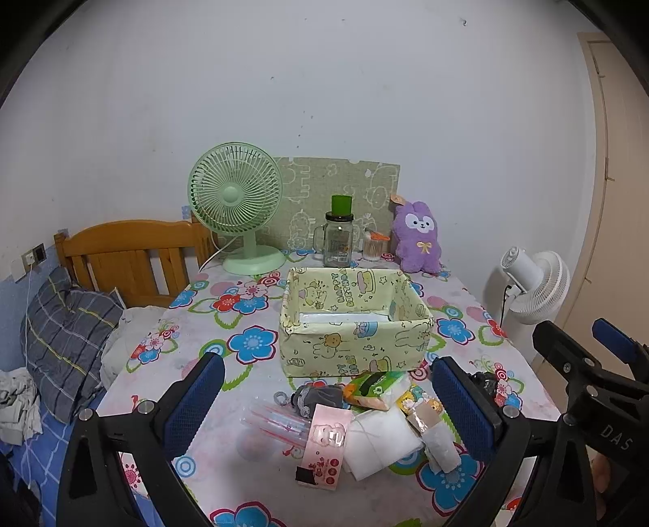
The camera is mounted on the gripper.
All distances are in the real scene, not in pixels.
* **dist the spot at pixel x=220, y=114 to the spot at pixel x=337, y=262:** 0.570 m
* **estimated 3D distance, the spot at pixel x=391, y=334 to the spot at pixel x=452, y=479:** 0.201 m
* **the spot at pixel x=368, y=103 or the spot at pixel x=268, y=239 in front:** The spot at pixel x=368, y=103
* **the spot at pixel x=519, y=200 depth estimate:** 0.703 m
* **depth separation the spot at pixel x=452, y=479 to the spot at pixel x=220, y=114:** 0.378 m
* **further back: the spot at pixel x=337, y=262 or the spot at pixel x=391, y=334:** The spot at pixel x=337, y=262
